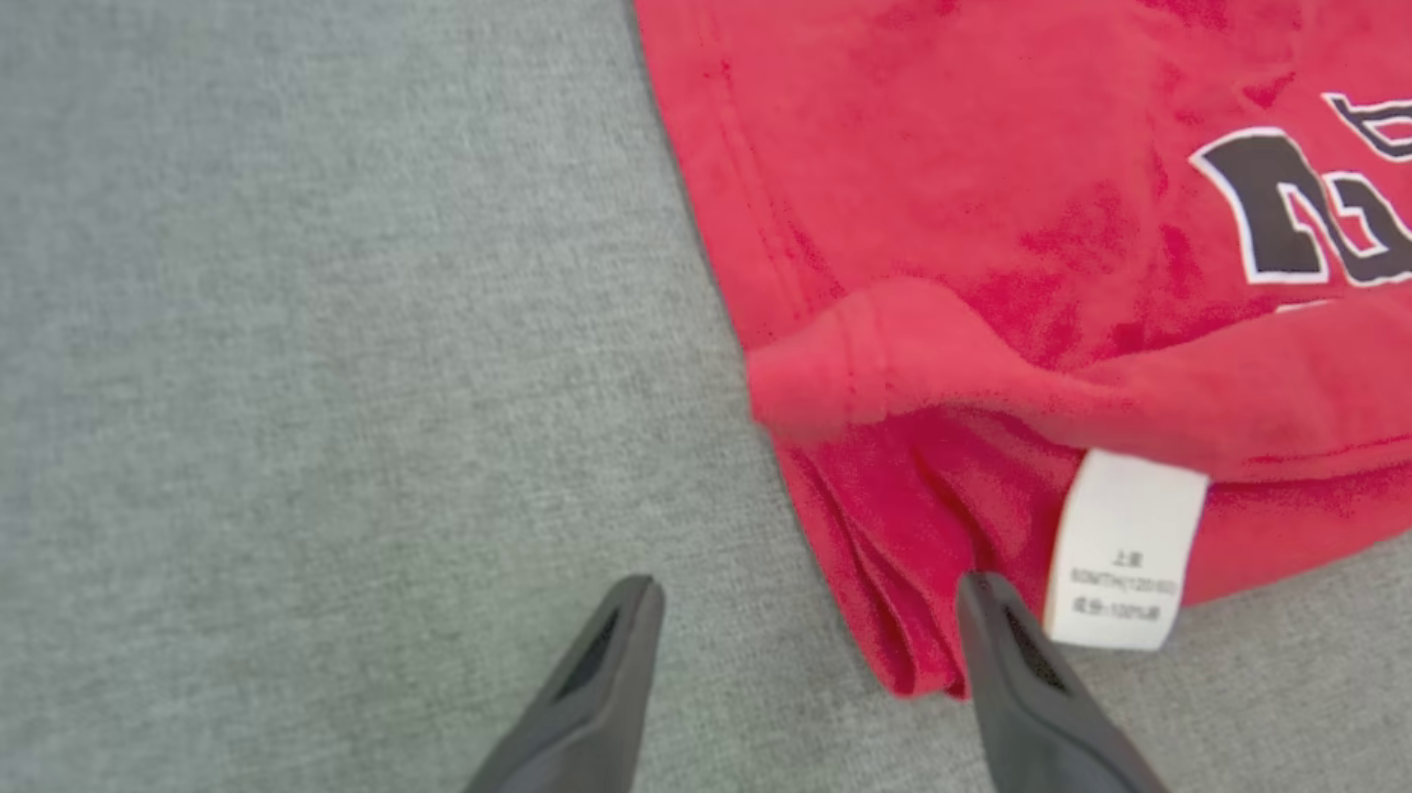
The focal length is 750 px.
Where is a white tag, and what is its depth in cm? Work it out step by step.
Position in the image: (1132, 507)
Edges: (1100, 647), (1144, 459)
Apparent size = √((1144 − 1100)² + (647 − 459)²) = 193 px
Real size ≈ 3.1 cm
Distance = focal length × real size ÷ apparent size = 750 × 3.1 ÷ 193 = 12.0 cm
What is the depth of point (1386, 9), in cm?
24.6
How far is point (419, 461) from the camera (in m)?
0.124
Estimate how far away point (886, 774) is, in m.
0.126
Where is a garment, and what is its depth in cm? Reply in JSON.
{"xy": [1173, 211], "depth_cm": 17.8}
